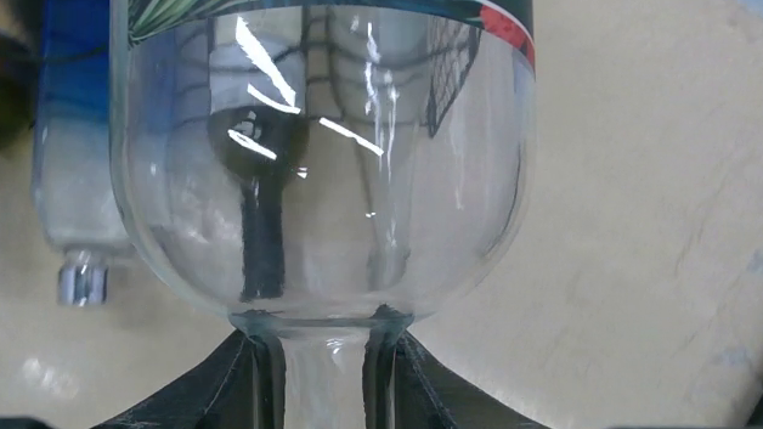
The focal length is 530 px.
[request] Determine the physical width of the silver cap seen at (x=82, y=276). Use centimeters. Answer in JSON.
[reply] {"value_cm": 3}
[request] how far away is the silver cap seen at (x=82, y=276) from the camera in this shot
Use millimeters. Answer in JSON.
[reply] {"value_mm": 313}
